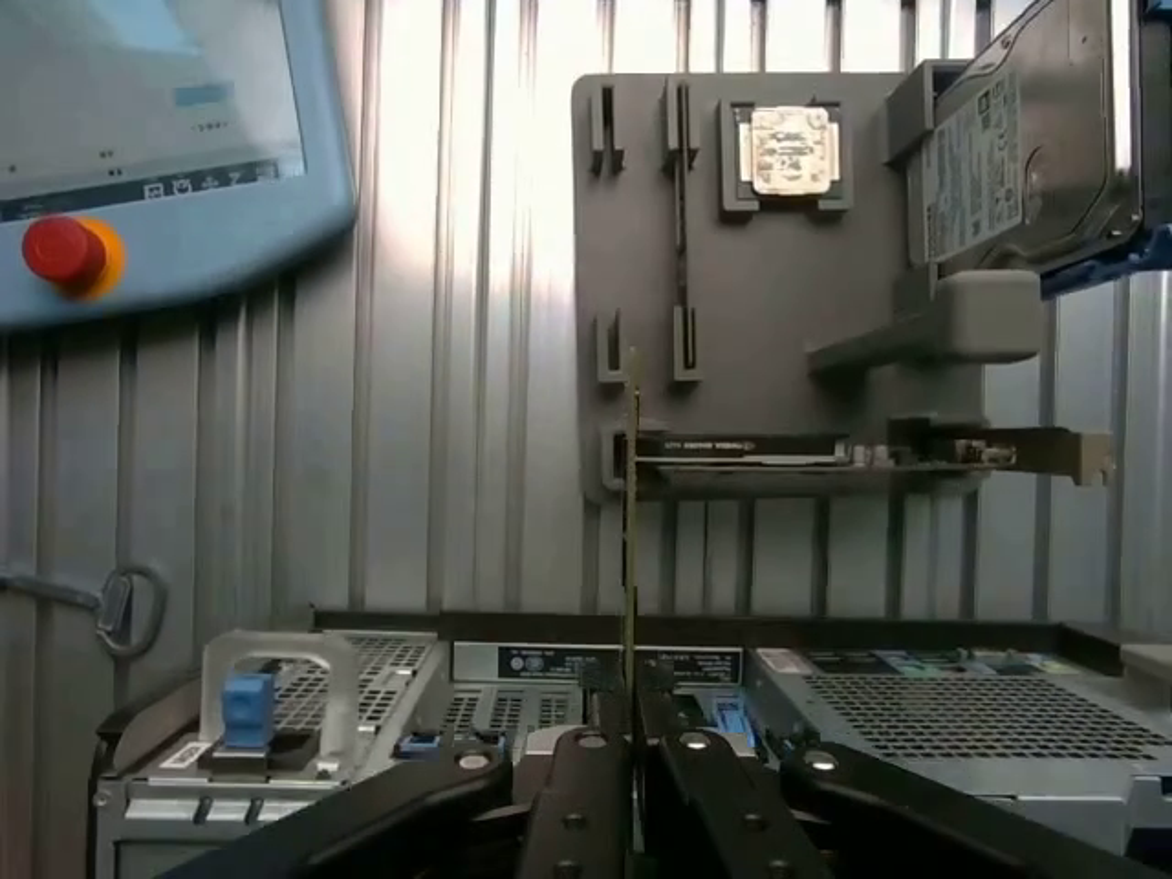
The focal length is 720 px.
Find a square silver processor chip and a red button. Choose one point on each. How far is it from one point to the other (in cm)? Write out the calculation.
Square silver processor chip: pixel (792, 138), depth ≈ 35.1 cm
Red button: pixel (63, 251), depth ≈ 30.3 cm
Difference in the image plane ≈ 33.1 cm
Depth difference = 35.1 - 30.3 = 4.8 cm
Straight-line distance = √(difference in the image plane² + depth difference²) = √(33.1² + 4.8²) = 33.4 cm
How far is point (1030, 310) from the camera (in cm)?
23.0
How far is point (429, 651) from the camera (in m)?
0.334
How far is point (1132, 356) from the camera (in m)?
0.379
